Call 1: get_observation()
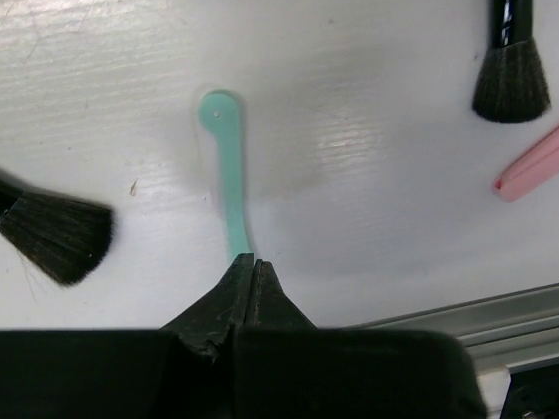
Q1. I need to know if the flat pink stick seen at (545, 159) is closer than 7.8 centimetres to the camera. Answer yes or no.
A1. No

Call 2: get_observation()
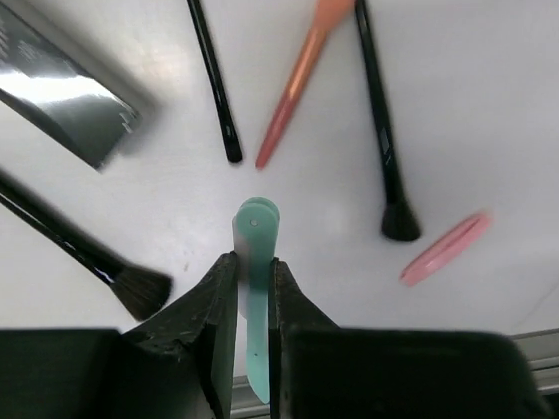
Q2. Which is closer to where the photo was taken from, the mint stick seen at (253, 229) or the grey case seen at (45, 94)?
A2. mint stick

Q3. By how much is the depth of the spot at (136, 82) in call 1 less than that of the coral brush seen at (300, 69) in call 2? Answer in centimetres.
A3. 9.5

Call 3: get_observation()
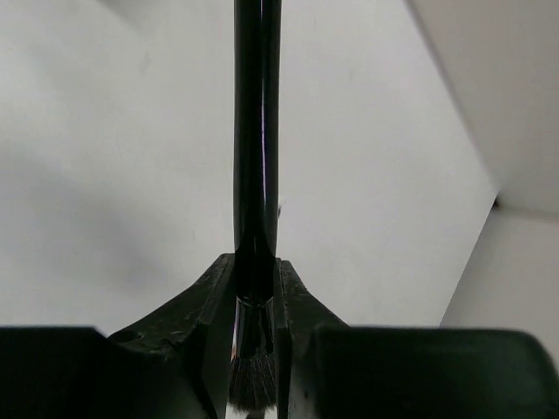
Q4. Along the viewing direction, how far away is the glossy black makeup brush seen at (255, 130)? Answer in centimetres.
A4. 11.4

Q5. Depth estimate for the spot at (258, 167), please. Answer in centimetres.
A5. 11.9

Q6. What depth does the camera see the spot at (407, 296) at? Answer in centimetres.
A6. 70.1

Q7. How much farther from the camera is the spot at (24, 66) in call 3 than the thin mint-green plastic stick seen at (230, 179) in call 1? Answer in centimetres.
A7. 11.3

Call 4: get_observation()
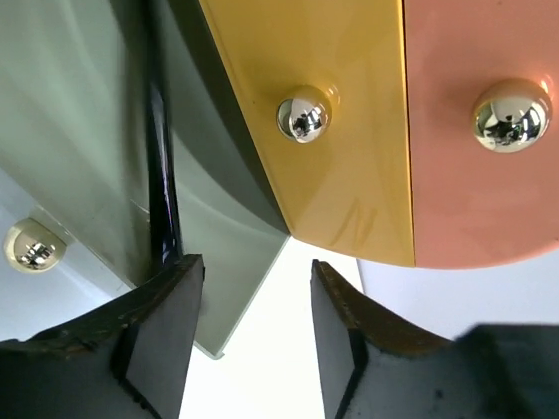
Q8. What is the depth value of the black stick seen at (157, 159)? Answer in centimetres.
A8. 23.4

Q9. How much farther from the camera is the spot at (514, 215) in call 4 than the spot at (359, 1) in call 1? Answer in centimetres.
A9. 2.5

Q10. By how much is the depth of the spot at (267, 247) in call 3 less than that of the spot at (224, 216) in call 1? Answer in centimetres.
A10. 4.6

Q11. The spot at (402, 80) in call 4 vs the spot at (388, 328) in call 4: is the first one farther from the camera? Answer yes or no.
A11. Yes

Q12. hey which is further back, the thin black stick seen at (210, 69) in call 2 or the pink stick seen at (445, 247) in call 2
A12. pink stick

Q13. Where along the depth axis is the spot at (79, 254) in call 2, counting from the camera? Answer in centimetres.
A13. 25.9

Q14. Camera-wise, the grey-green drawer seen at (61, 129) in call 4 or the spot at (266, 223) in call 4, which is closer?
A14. grey-green drawer seen at (61, 129) in call 4

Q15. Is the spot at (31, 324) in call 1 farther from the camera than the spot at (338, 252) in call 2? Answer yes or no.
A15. No

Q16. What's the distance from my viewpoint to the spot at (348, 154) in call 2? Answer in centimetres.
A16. 26.5

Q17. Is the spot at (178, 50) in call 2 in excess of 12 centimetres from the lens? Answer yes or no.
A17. Yes

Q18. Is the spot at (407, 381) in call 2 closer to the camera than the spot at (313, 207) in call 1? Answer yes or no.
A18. Yes

